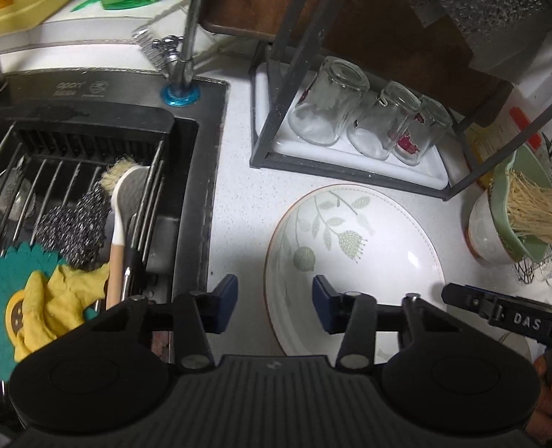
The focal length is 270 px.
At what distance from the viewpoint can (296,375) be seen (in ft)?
0.182

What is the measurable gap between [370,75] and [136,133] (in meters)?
0.249

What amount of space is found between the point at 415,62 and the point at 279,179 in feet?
0.660

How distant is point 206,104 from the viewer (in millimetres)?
263

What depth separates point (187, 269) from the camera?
190 mm

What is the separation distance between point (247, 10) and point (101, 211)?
0.226 meters

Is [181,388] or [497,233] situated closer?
[181,388]

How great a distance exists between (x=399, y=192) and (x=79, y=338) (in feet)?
1.079

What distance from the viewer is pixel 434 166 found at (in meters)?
0.333

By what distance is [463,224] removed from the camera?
33.2 cm

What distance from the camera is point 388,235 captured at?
245 mm

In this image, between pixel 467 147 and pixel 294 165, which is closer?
pixel 294 165

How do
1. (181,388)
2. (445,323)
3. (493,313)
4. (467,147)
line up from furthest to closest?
1. (467,147)
2. (493,313)
3. (445,323)
4. (181,388)

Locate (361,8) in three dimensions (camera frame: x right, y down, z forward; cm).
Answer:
(8.0, -20.1, 18.4)

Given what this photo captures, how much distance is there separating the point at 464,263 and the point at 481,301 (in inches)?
7.00

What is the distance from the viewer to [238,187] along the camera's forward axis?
0.232 metres

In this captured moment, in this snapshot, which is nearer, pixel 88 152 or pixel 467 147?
pixel 88 152

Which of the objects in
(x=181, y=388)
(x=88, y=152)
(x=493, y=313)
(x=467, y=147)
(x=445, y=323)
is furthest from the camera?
(x=467, y=147)

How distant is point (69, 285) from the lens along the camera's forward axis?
0.647 ft

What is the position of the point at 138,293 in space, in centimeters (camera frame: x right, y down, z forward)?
(-11.0, 5.6, 19.2)

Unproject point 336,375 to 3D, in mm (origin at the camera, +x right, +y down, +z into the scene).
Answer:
(14, 35, 55)

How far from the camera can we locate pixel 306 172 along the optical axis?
10.35 inches

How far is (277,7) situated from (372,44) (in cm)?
10.3
